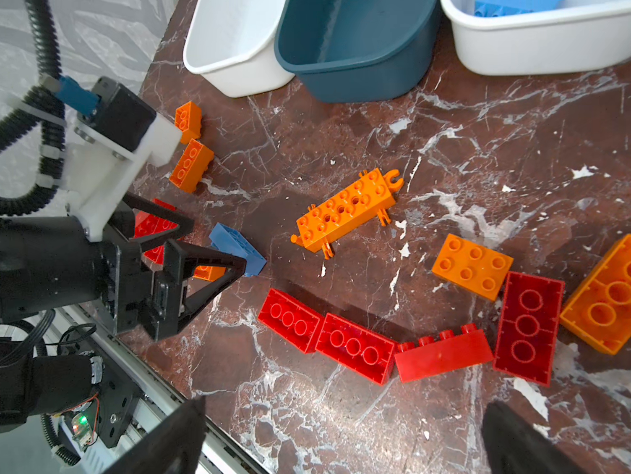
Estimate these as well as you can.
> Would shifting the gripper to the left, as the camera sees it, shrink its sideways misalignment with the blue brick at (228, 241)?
yes
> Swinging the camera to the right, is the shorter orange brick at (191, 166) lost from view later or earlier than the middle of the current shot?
earlier
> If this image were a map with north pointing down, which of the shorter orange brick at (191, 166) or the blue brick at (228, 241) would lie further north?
the blue brick
